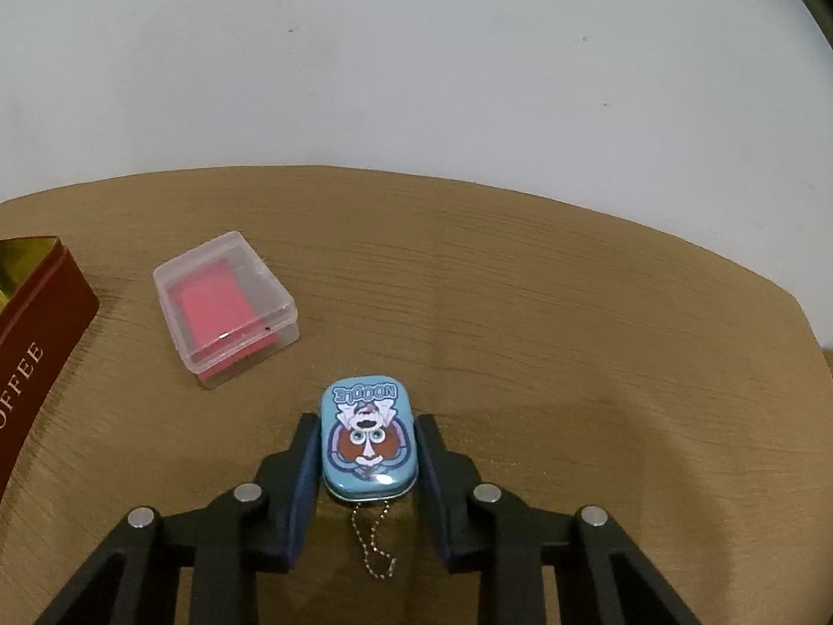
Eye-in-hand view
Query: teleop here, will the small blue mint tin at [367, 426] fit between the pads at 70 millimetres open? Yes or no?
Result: Yes
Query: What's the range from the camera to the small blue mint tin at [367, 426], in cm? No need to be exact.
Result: About 11 centimetres
